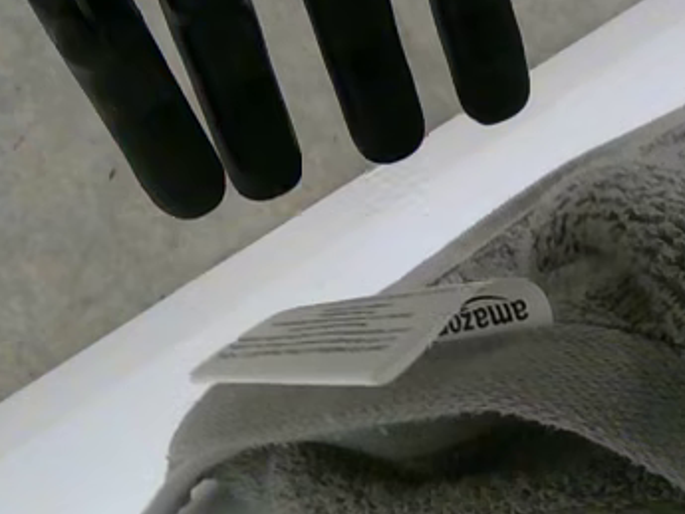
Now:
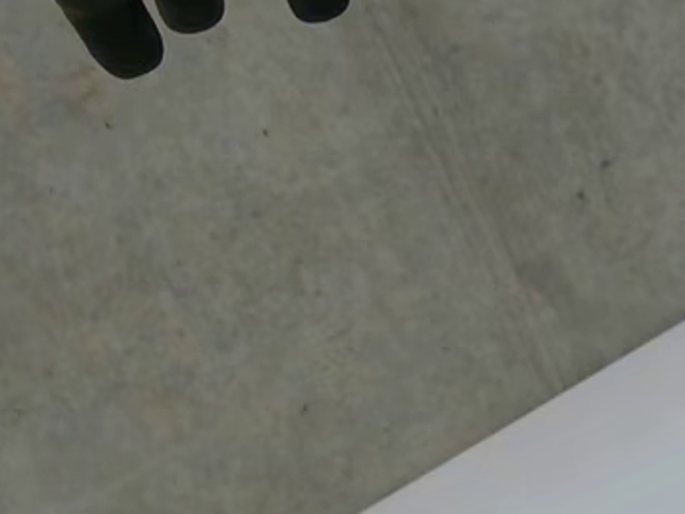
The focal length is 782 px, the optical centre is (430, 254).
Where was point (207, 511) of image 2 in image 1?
[10, 291]
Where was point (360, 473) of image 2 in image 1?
[184, 242]
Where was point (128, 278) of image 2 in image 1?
out of view
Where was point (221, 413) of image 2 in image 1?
[12, 182]
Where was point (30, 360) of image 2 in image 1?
out of view
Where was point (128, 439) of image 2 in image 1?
out of view
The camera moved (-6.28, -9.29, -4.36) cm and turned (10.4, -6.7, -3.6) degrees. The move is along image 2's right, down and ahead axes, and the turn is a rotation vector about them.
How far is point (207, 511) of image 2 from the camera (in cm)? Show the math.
Match in image 1: (10, 291)
Lens distortion: small
Corrected for the turn = (10, 291) rotated by (-10.4, 6.7, 3.6) degrees = (108, 407)
Disparity in y = 407 - 511 = -104 px
Pixels from centre = 407 - 254 = 153 px
Depth = (focal length * move down - pixels from centre * move ahead) / disparity = (782 * (-9.29) - 153 * (-4.36)) / (-104) = (-7264.78 - (-667.08)) / (-104) = -6597.7 / (-104) = 63.4 cm
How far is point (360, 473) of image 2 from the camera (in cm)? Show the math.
Match in image 1: (184, 242)
Lens distortion: small
Corrected for the turn = (184, 242) rotated by (-10.4, 6.7, 3.6) degrees = (276, 371)
Disparity in y = 371 - 473 = -102 px
Pixels from centre = 371 - 254 = 117 px
Depth = (focal length * move down - pixels from centre * move ahead) / disparity = (782 * (-9.29) - 117 * (-4.36)) / (-102) = (-7264.78 - (-510.12)) / (-102) = -6754.66 / (-102) = 66.2 cm
